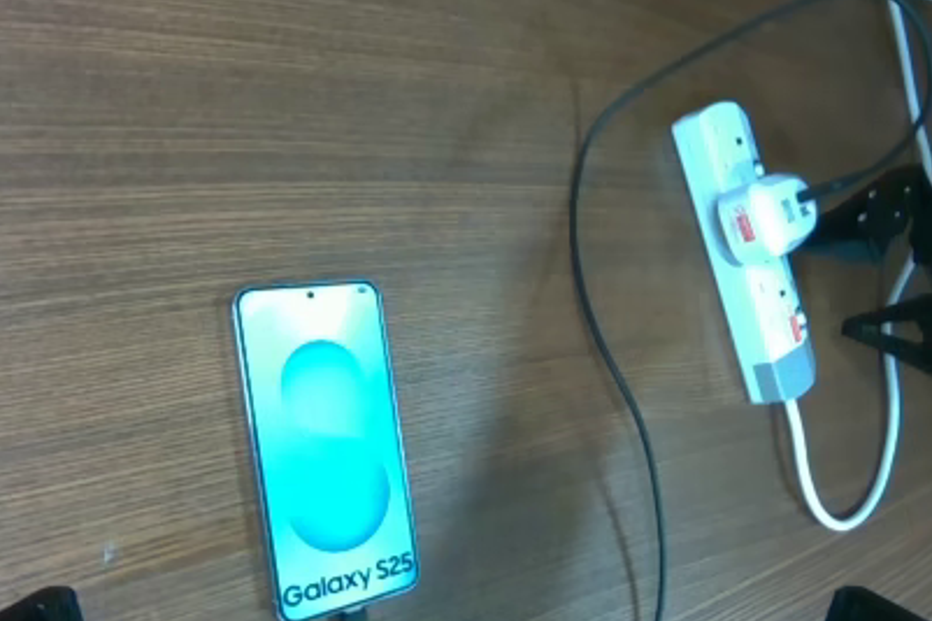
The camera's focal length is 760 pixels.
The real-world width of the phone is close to 69 mm.
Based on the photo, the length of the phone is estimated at 144 mm.
